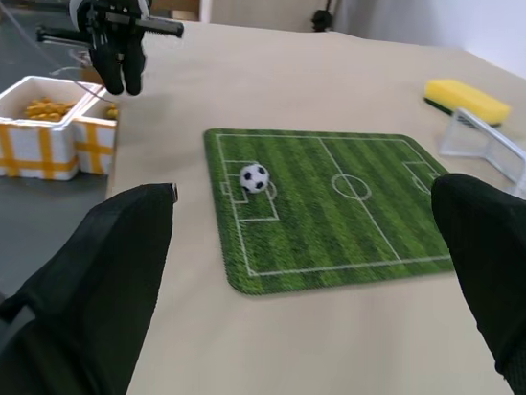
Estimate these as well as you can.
> Now determine: the white crate at (x=15, y=156) or the soccer ball at (x=254, y=175), which is farther from the camera?
The white crate.
> For a 2 inches opening, is the soccer ball at (x=254, y=175) narrow enough? True or false?
True.
